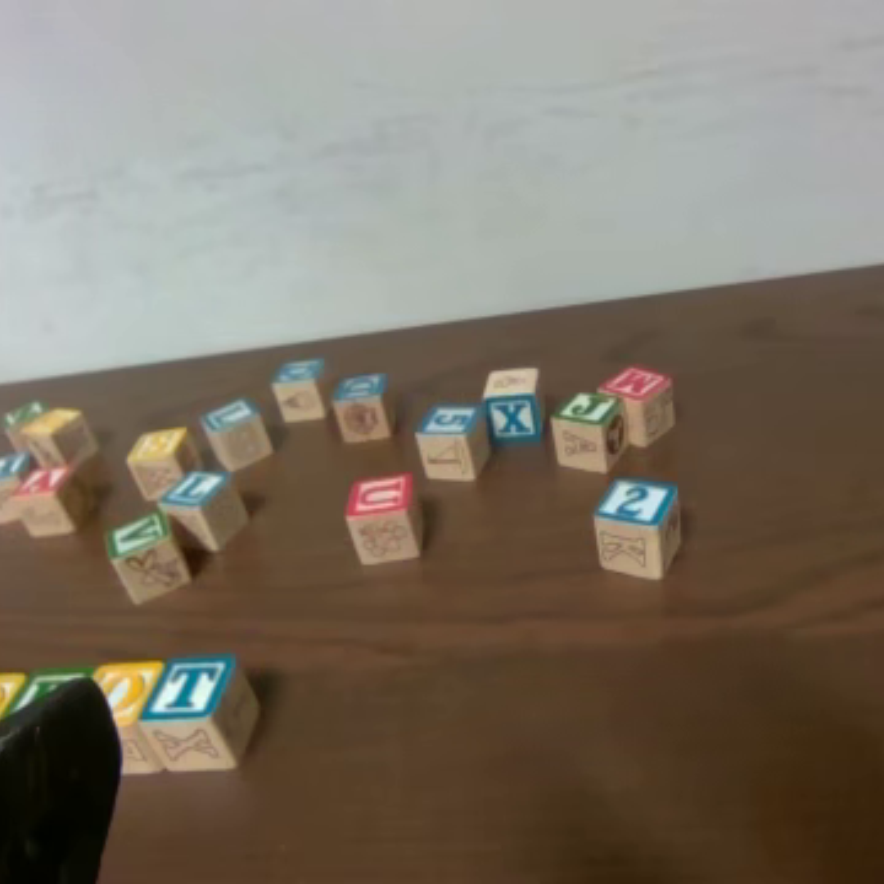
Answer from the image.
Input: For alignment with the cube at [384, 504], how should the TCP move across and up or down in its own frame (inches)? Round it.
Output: The alignment correction needed for the cube at [384, 504] in the gripper's own frame is 2 inches left and 5 inches down.
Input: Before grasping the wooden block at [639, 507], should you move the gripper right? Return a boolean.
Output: true
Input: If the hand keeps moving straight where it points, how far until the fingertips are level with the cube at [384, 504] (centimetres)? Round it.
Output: Still 26 centimetres.
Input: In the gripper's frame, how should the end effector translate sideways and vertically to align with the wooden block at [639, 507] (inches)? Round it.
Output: The gripper should go 2 inches right and 4 inches down.
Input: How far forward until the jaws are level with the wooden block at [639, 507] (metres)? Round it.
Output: 0.23 metres.
